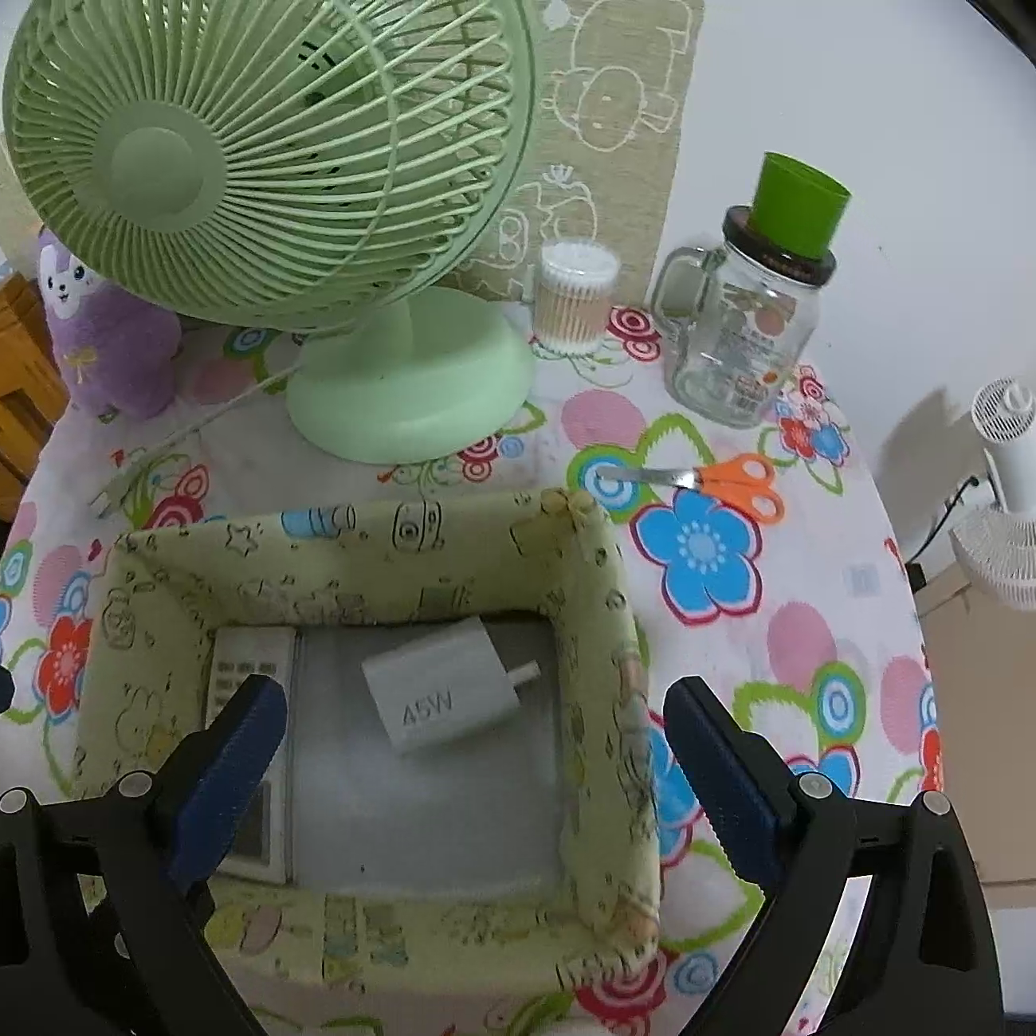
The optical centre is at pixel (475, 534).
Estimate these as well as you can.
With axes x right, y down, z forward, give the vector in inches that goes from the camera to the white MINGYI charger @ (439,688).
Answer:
(-0.6, 2.3, 7.7)
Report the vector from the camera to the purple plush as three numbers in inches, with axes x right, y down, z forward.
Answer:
(-10.3, -5.8, 10.5)
